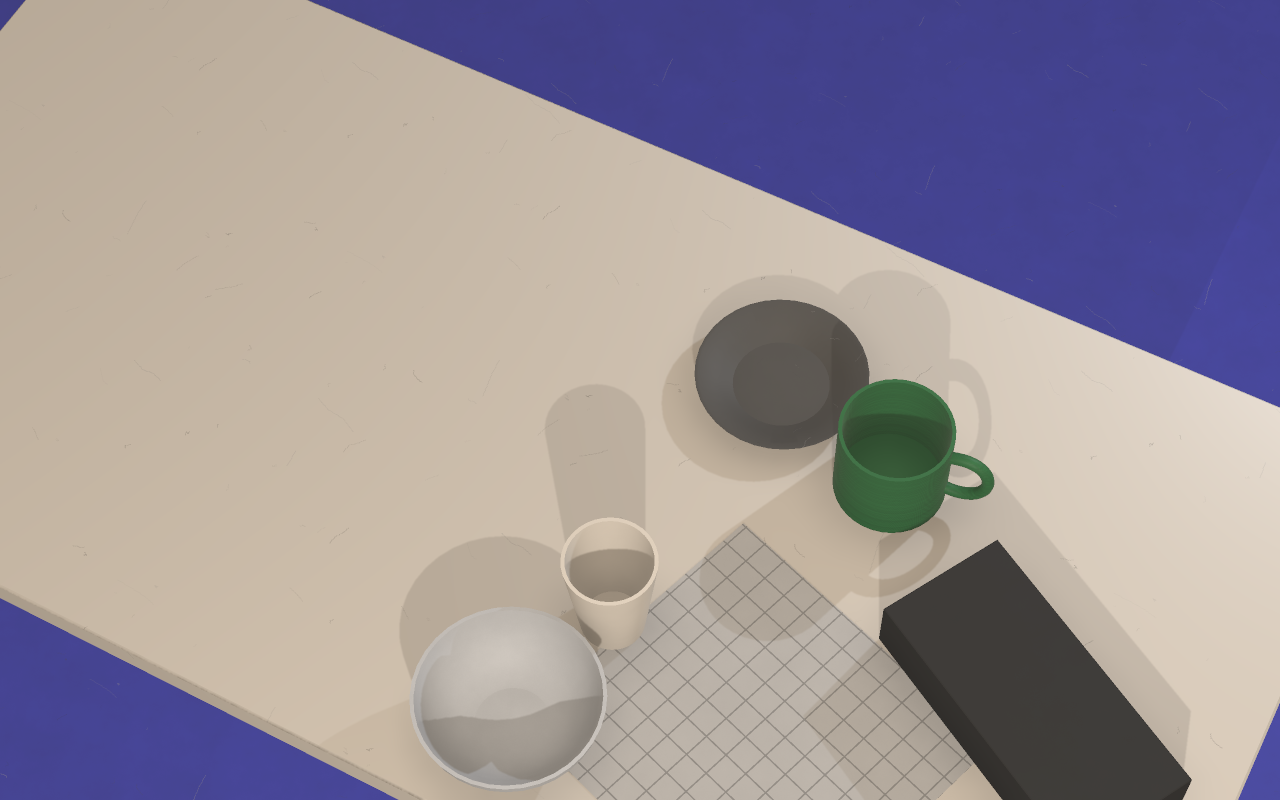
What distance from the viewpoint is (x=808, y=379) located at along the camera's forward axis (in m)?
2.063

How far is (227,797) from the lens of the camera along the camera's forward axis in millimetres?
2759

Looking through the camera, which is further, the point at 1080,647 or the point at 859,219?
the point at 859,219

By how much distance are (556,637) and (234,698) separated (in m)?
0.255

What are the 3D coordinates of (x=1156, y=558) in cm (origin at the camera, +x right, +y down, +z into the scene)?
(40.9, 12.5, 198.0)

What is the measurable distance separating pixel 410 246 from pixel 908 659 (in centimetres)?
56.8

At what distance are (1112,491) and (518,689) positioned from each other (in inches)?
19.82

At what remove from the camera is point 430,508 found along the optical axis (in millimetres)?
2012

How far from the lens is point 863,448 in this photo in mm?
2030

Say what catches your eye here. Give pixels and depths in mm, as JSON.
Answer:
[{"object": "mug", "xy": [899, 457], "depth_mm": 2025}, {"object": "cup", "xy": [610, 576], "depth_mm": 1950}]

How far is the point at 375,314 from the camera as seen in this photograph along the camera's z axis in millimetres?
2106

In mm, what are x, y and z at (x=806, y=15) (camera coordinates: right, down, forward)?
(220, -507, 3301)

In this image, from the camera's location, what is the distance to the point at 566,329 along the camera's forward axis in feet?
6.877

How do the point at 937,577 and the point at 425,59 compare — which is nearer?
the point at 937,577

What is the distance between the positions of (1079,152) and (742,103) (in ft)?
1.426

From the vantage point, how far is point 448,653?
1908mm

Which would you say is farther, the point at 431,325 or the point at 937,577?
the point at 431,325

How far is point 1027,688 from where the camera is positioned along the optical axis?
1.866m
